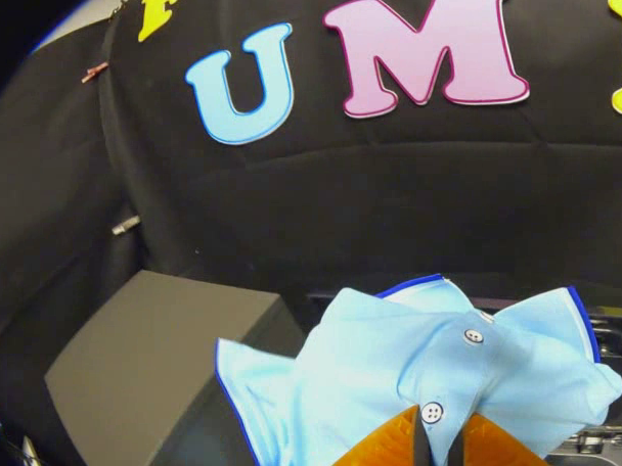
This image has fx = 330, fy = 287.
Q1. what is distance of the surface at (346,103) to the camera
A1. 0.662 meters

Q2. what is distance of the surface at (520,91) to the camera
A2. 0.468 meters

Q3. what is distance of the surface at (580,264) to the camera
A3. 0.558 meters

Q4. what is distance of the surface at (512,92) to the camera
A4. 0.477 meters

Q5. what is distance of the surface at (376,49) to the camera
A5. 0.566 meters

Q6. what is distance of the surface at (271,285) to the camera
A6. 1.111 meters

